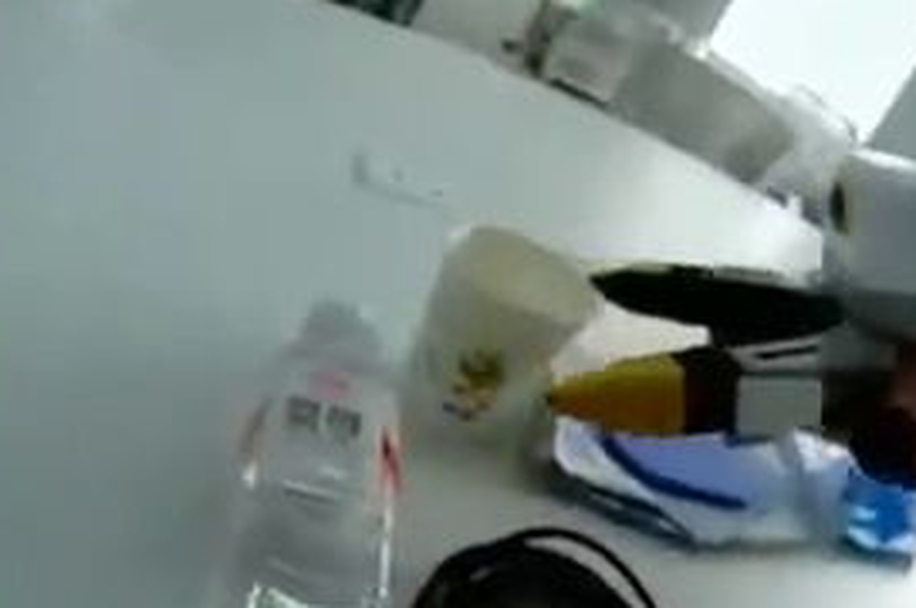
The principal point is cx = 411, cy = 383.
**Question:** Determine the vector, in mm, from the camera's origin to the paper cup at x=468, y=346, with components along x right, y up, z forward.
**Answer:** (4, 20, 298)

